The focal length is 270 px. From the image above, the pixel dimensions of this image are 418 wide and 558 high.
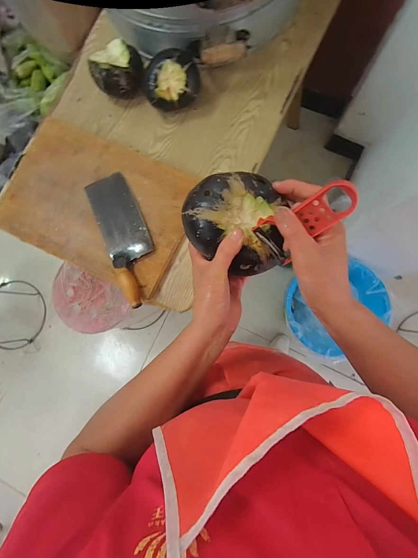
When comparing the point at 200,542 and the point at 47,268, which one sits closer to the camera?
the point at 200,542

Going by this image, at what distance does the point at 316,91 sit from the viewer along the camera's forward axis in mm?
1318

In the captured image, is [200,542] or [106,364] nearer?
[200,542]

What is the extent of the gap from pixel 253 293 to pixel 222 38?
0.941 meters

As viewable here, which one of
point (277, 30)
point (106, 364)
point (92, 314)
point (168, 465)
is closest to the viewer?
point (168, 465)

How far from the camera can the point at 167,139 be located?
2.302ft

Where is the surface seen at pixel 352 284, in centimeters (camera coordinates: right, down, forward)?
(53.4, 2.0, 100.1)

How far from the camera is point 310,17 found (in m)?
0.709

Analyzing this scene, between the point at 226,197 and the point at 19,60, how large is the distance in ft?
6.279

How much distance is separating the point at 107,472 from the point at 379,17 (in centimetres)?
154.6

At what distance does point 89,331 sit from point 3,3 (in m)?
1.813

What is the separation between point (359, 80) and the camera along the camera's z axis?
114.5 cm

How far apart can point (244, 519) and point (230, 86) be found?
2.756 feet

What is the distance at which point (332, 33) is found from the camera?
3.700ft

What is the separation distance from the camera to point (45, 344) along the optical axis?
4.572 ft

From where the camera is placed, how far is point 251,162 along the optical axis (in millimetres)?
674

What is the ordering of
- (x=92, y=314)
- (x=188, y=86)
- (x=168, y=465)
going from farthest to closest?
(x=92, y=314)
(x=188, y=86)
(x=168, y=465)

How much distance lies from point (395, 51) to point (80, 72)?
1.004 m

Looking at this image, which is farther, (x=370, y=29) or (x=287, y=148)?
(x=287, y=148)

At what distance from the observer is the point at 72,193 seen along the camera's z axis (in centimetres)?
66.8

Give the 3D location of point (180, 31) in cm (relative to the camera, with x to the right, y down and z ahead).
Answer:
(-6.6, -57.4, 62.3)

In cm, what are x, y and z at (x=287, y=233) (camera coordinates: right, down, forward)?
(7.7, -4.4, 26.4)

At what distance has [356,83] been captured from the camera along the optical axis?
3.859 feet
